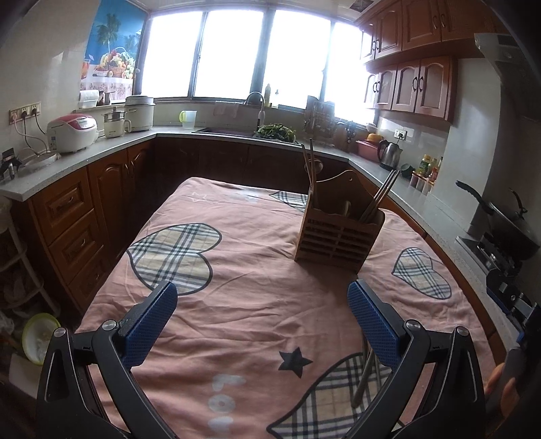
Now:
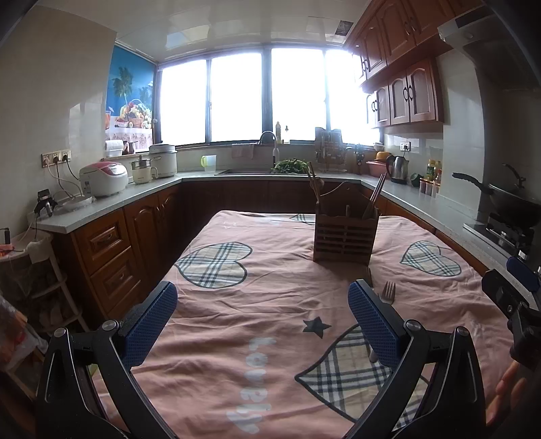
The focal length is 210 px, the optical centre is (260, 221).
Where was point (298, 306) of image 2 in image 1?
[274, 331]
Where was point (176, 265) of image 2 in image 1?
[128, 252]
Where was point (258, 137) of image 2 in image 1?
[244, 97]
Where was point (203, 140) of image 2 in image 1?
[185, 94]
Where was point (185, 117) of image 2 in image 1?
[169, 68]
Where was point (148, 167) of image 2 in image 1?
[122, 120]
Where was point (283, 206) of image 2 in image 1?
[261, 174]
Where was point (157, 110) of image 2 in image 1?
[142, 60]
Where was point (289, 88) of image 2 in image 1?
[287, 52]
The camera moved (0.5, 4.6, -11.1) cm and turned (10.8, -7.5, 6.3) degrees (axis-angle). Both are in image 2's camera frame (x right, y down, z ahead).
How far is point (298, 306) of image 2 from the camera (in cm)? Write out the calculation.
In image 1: (274, 331)
Lens distortion: too large to triangulate
Depth ≈ 32.9 cm
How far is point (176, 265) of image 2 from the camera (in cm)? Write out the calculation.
In image 1: (128, 252)
Lens distortion: too large to triangulate
Depth ≈ 45.7 cm
